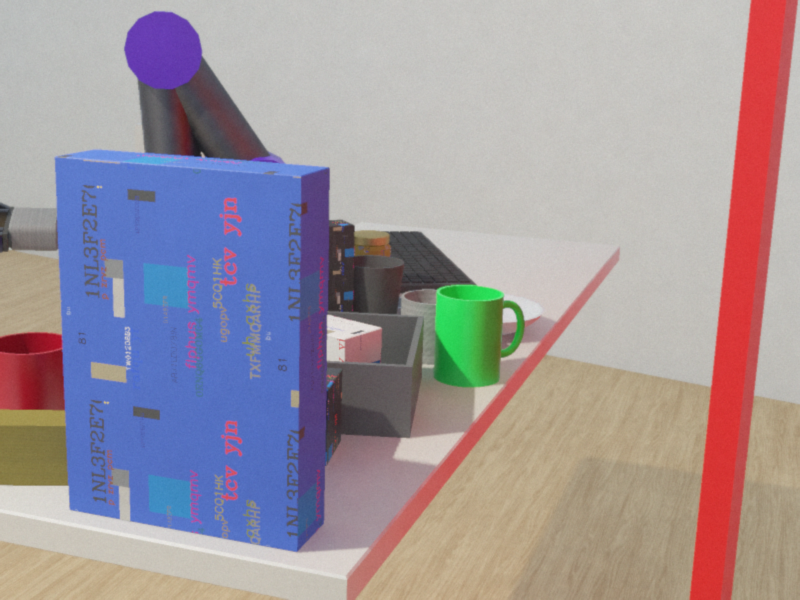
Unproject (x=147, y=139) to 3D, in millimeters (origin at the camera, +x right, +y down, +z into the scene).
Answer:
(-305, -194, 1385)

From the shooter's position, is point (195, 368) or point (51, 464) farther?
point (51, 464)

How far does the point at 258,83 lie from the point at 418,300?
12.318 feet

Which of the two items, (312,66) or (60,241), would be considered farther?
(312,66)

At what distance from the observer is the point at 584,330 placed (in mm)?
4418

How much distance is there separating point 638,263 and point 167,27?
3.15 m

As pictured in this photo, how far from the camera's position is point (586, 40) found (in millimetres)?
4192

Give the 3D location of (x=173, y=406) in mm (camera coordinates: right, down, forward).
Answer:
(-179, 84, 908)

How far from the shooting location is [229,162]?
0.89 m

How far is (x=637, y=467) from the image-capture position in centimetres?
341.2

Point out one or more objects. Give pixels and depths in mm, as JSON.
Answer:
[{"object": "box", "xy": [195, 342], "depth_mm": 889}]

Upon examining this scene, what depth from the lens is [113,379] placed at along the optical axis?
3.021ft

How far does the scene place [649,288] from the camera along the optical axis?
424.5 centimetres

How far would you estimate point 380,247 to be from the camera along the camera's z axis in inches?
66.32

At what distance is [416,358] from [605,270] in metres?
0.89

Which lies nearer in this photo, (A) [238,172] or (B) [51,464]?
(A) [238,172]

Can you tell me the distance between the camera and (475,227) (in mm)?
4586

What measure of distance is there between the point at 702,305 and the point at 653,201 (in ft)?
1.37
